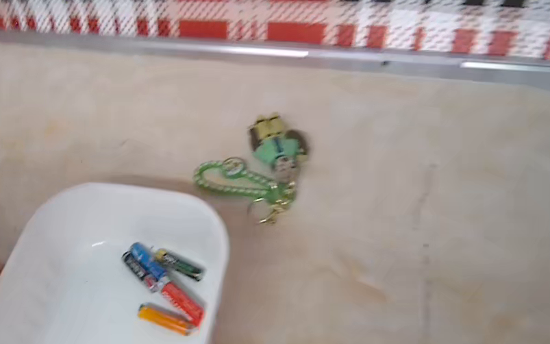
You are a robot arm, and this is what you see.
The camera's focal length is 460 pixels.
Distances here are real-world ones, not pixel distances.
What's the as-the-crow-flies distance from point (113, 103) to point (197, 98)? 9.9 cm
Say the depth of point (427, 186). 42.7 cm
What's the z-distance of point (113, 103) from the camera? 51.2 cm
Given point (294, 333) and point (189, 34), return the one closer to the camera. Point (294, 333)
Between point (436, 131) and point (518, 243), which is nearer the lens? Point (518, 243)
